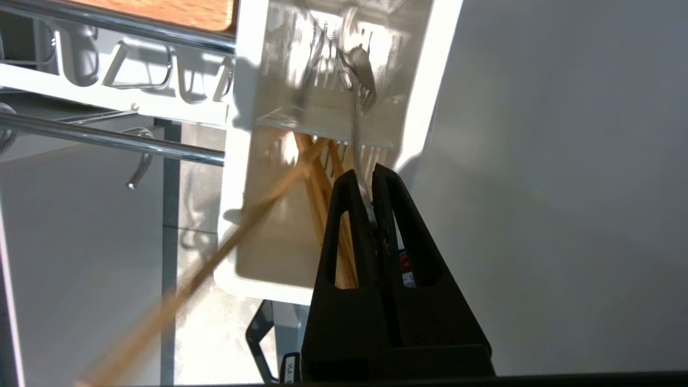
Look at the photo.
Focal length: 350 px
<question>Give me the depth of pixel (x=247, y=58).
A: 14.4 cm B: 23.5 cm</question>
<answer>A: 14.4 cm</answer>
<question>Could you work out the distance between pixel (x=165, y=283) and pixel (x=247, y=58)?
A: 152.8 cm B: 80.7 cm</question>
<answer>B: 80.7 cm</answer>
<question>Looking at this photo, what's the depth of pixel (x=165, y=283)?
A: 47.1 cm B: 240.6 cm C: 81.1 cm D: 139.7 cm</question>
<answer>C: 81.1 cm</answer>
